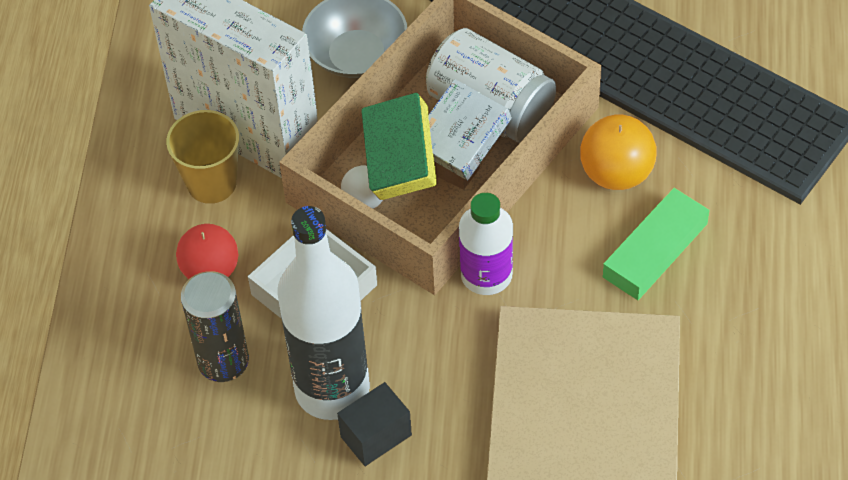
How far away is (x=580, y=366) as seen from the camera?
2.038 metres

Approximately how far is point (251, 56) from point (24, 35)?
1.354 m

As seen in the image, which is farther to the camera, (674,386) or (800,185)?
(800,185)

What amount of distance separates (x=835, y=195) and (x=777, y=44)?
0.211 meters

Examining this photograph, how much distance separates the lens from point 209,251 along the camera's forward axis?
6.848 ft

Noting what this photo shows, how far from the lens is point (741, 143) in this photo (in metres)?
2.189

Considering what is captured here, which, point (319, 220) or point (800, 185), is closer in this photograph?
point (319, 220)

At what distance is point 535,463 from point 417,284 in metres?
0.251

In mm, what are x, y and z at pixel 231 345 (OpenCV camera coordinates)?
(-190, 104, 2012)

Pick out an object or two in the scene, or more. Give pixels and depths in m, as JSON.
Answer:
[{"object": "bottle", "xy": [486, 245], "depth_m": 2.039}, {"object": "box", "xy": [465, 128], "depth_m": 2.135}]

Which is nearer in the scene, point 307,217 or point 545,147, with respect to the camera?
point 307,217

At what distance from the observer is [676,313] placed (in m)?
2.094

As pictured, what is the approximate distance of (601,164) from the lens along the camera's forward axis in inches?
83.92

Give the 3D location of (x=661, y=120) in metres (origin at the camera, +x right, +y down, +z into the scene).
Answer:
(0.258, -0.130, 2.213)

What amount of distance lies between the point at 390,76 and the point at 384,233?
217mm

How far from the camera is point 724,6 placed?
231.6 cm

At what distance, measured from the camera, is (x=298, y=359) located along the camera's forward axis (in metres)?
1.955

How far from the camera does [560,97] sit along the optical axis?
88.52 inches
